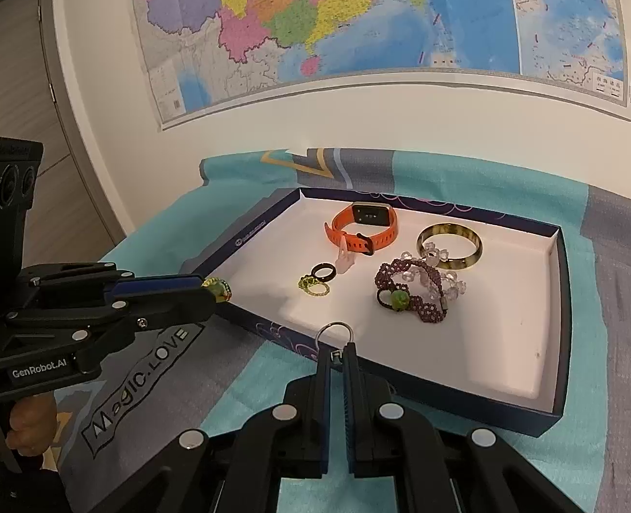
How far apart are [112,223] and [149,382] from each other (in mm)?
1337

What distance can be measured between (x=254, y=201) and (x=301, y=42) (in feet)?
0.822

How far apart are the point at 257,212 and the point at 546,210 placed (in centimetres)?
36.4

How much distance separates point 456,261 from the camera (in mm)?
225

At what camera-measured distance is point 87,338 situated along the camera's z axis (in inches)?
3.30

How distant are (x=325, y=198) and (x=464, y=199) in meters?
0.170

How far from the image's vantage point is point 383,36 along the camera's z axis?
0.927ft

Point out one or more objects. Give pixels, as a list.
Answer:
- silver ring (333,332)

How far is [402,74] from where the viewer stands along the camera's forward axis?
11.93 inches

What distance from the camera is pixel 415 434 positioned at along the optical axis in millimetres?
62

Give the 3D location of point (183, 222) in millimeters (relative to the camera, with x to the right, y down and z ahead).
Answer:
(-211, -57, 440)

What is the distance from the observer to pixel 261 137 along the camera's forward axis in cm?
49.5

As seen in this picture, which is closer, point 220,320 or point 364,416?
point 364,416

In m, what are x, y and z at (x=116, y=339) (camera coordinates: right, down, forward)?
(-0.084, 0.032, 0.101)

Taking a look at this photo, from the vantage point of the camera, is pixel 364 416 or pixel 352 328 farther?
pixel 352 328

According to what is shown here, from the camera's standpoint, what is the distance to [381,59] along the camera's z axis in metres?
0.305

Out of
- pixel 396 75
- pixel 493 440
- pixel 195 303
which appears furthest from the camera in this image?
pixel 396 75

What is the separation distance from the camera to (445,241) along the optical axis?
26.3 centimetres
